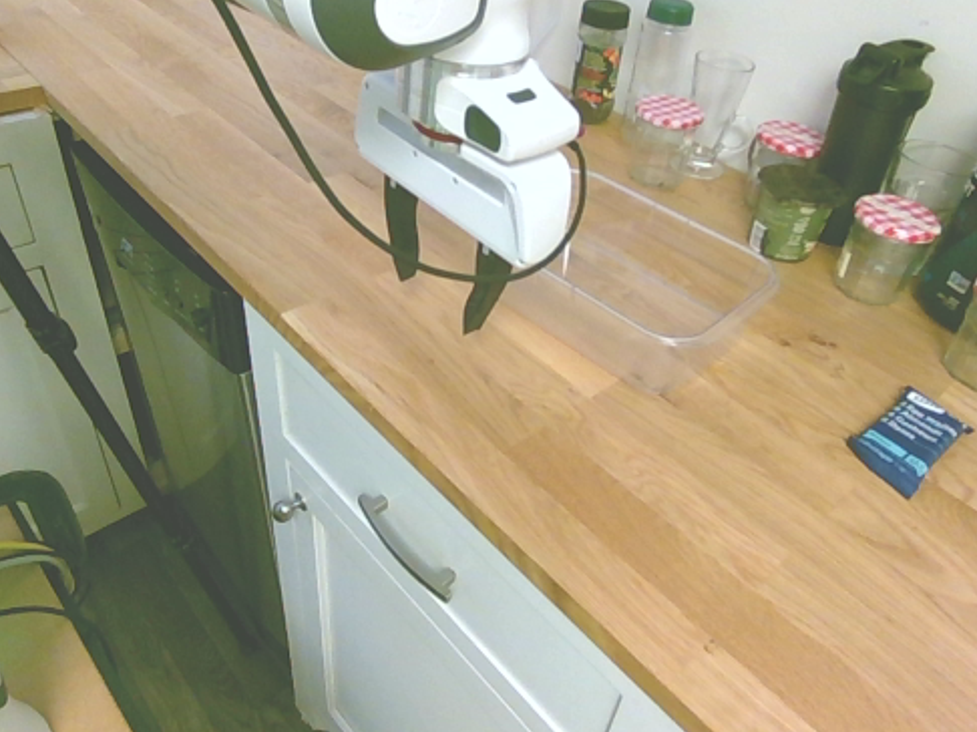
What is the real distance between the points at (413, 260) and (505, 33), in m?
0.234
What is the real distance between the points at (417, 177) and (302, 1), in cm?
19.6
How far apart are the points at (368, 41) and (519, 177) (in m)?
0.131
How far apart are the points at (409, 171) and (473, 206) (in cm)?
7.1
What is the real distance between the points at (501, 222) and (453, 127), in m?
0.071
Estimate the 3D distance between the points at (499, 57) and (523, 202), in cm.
9.1
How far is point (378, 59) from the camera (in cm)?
41.9
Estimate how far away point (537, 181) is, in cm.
50.2
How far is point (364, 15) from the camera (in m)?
0.395
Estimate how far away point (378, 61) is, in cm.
42.0
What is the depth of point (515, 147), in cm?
48.0
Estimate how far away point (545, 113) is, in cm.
49.9
